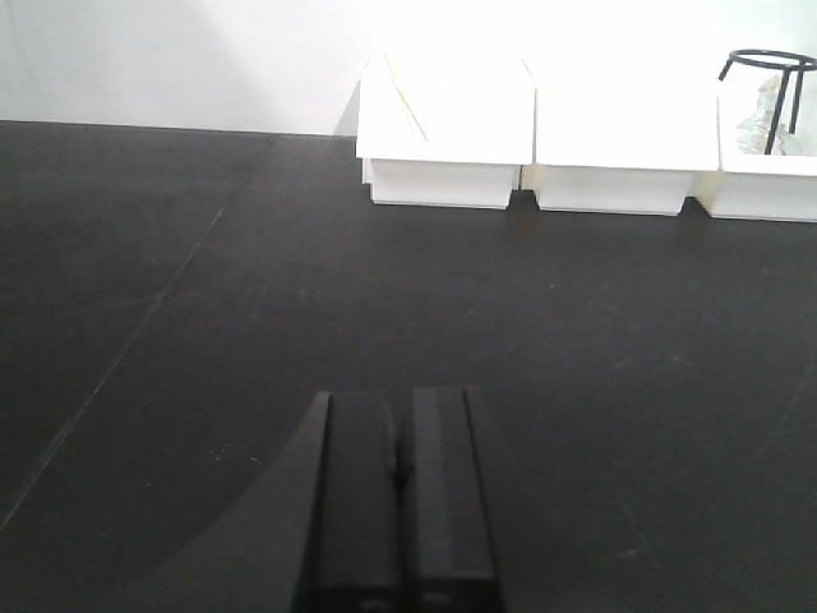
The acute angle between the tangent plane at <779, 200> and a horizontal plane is 73 degrees.
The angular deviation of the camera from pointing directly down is 57 degrees.
